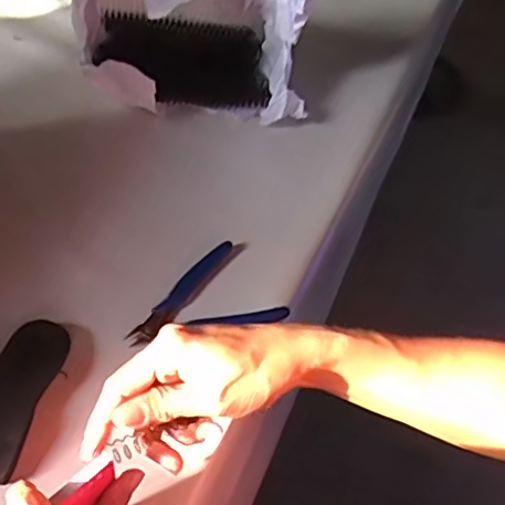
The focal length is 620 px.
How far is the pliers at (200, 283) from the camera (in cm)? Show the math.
Edges: (125, 337), (289, 309)
Real size across the line of sight ≈ 13.1 cm
Apparent size = √((289 - 125)² + (337 - 309)²) = 166 px
Depth = focal length × real size / apparent size = 620 × 13.1 / 166 = 48.9 cm
